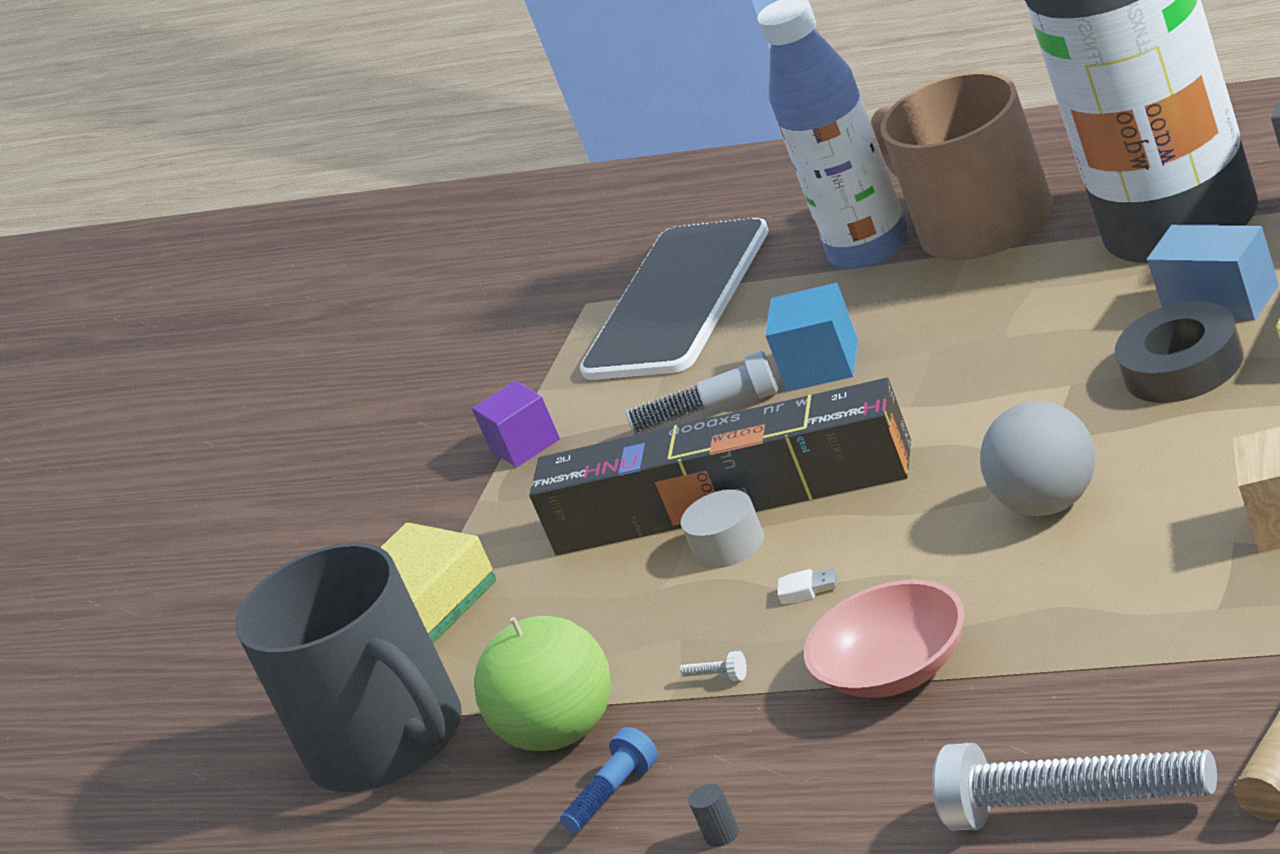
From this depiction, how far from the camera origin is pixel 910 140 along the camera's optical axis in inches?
77.86

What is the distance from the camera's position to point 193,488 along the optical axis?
2.042 meters

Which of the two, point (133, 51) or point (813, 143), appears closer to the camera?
point (813, 143)

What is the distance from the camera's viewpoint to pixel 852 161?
1951 millimetres

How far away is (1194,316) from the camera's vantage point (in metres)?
1.785

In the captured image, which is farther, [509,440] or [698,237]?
[698,237]

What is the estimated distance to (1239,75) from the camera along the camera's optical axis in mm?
3353

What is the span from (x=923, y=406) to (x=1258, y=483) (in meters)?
0.269

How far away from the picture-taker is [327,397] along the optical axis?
2.078 m

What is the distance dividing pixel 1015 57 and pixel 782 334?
67.93 inches

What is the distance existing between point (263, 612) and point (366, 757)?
0.306 feet

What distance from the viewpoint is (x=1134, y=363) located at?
1768 millimetres

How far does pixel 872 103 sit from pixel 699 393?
1.717m

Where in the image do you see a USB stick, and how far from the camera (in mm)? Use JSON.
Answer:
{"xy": [805, 585], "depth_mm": 1726}

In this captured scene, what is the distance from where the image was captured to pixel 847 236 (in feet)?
6.480

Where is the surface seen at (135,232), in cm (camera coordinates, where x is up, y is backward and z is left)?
(13.3, -236.7, 34.5)

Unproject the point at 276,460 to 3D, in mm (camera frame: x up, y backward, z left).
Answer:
(-20, -2036, 214)

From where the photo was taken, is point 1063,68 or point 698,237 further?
point 698,237
